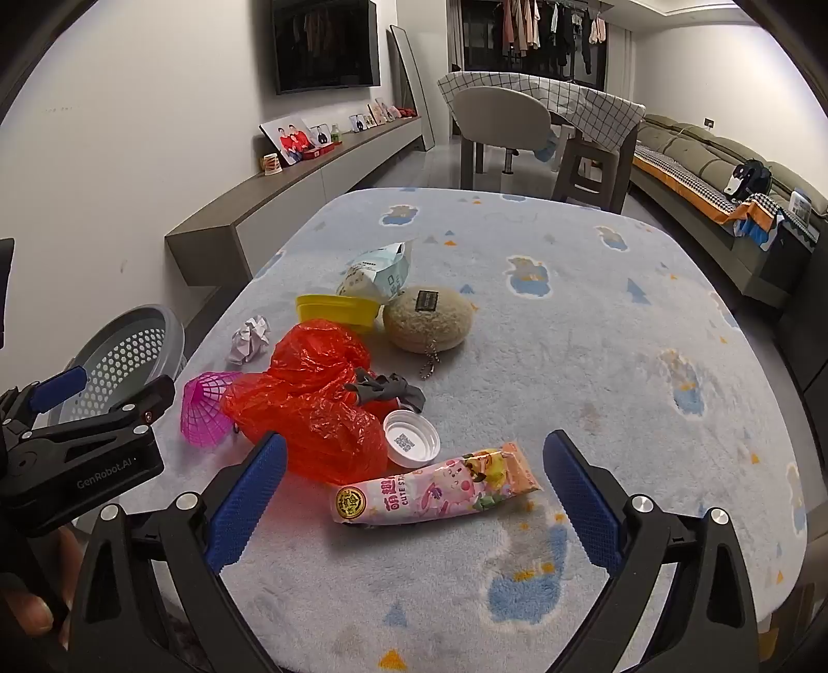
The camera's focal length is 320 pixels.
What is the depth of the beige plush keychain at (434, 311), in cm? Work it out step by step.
True size ≈ 6.6 cm
Edges: (401, 348), (455, 290)
Size in the image = √((455 - 401)² + (348 - 290)²) = 79 px
Depth = focal length · true size / size in the image = 320 · 6.6 / 79 = 26.7 cm
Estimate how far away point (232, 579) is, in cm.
14.2
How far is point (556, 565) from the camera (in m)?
0.149
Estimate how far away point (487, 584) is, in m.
0.147
